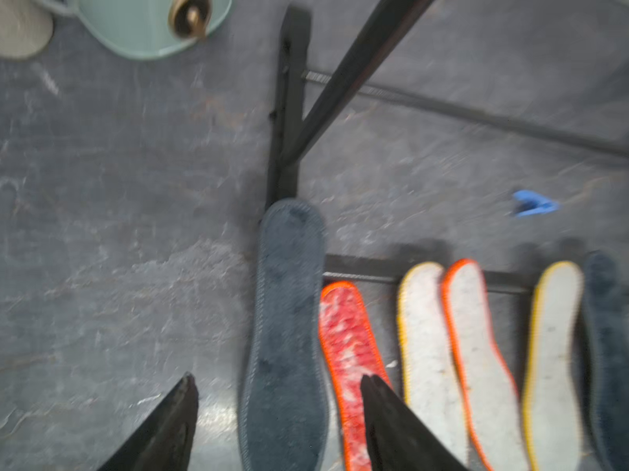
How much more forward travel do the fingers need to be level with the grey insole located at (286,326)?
~104 millimetres
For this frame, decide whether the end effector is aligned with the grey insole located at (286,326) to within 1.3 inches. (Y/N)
N
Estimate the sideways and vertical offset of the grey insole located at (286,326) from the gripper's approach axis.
6 millimetres to the right, 74 millimetres down
